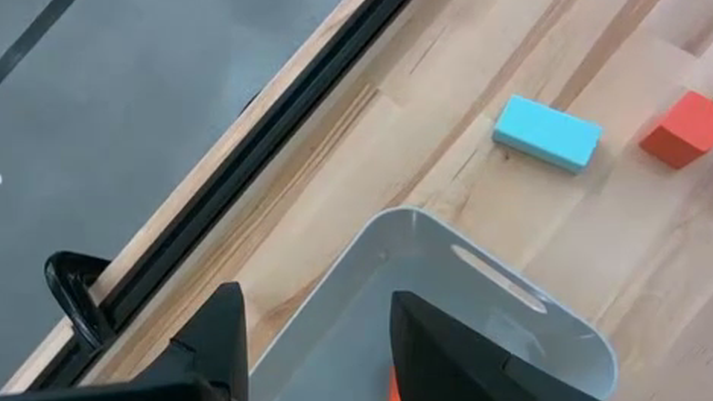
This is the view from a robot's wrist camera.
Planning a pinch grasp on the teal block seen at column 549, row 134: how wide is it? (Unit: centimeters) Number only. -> 3.3
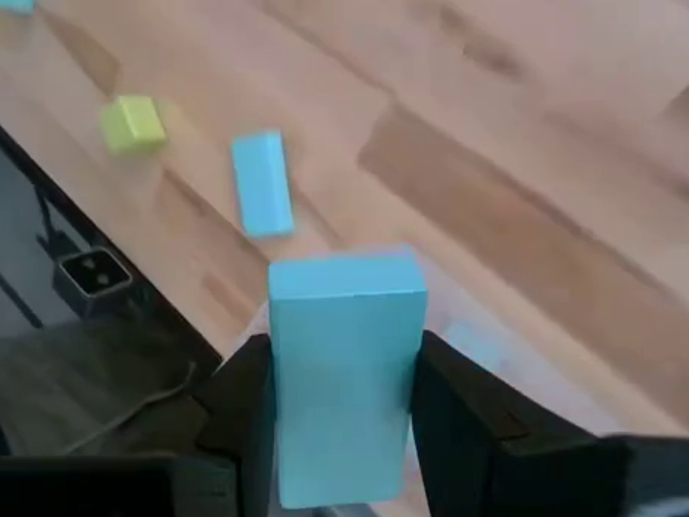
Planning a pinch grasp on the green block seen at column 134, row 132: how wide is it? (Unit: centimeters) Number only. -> 4.1
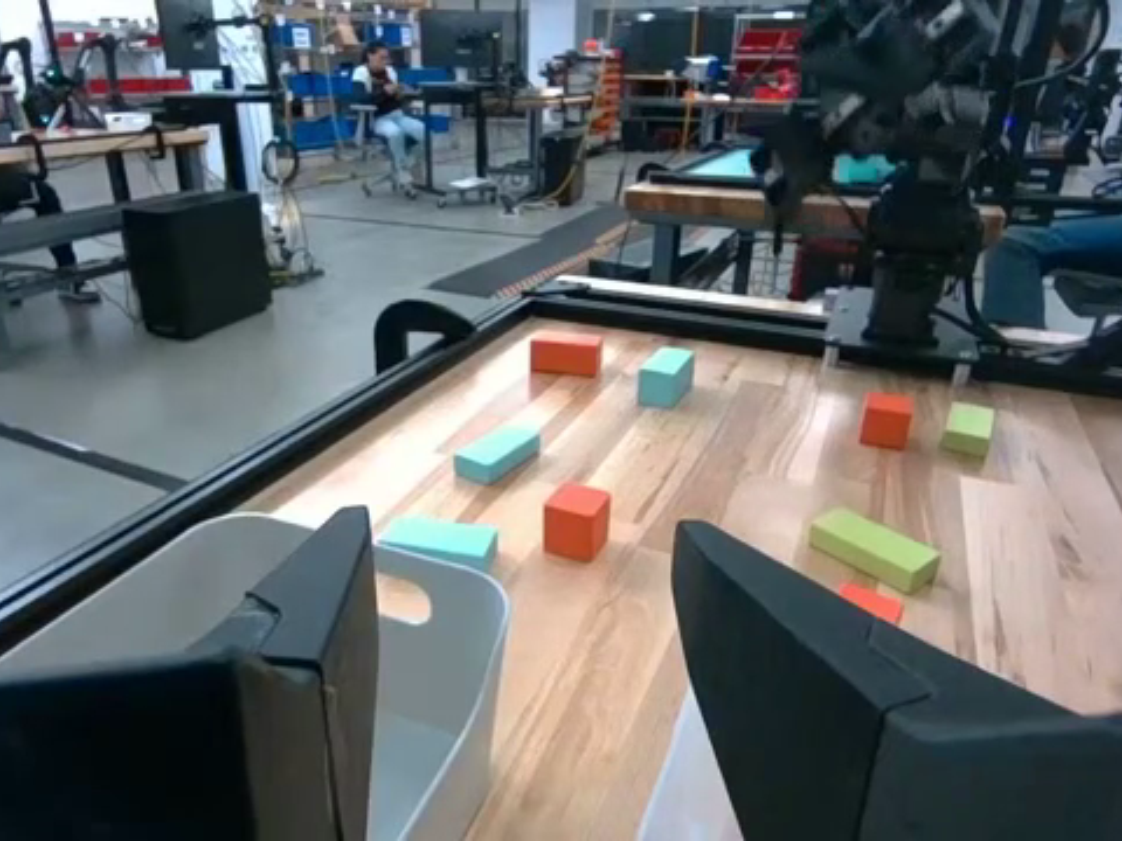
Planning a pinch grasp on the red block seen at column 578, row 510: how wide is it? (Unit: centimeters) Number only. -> 3.5
